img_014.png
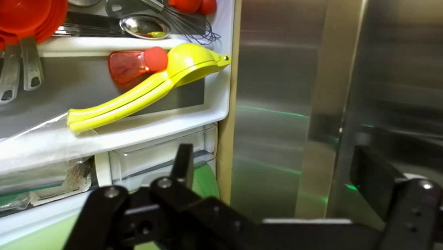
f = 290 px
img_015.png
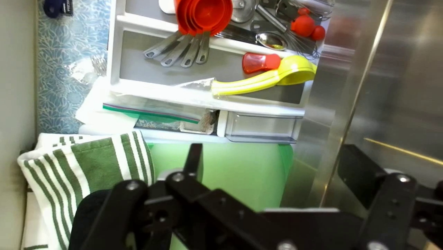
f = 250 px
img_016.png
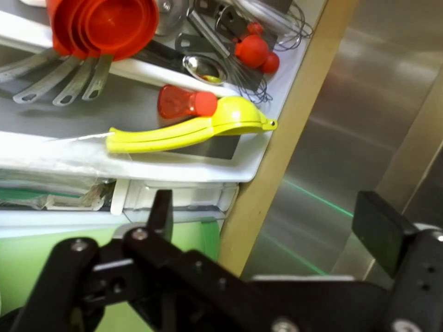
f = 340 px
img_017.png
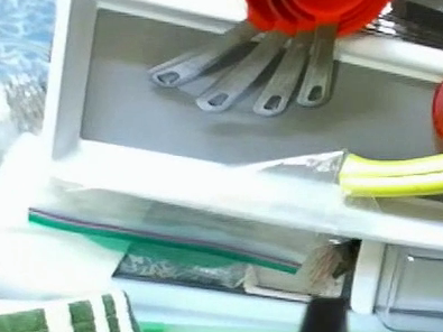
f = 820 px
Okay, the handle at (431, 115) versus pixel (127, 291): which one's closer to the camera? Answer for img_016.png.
pixel (127, 291)

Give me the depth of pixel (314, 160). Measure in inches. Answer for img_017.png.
about 21.2 inches

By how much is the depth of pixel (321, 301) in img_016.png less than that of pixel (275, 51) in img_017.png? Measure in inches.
17.2 inches

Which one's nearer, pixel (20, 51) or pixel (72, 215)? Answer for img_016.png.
pixel (20, 51)

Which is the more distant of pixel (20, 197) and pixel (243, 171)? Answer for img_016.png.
pixel (243, 171)

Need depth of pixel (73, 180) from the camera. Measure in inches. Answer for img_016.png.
about 14.5 inches

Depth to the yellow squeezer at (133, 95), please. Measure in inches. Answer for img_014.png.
about 15.0 inches

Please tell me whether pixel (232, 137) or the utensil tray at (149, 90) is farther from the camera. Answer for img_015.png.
pixel (232, 137)

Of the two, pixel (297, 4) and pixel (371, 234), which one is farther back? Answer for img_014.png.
pixel (297, 4)

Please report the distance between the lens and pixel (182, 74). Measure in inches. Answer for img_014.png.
about 15.4 inches

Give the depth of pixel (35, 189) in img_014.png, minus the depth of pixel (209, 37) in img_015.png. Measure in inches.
-5.9 inches

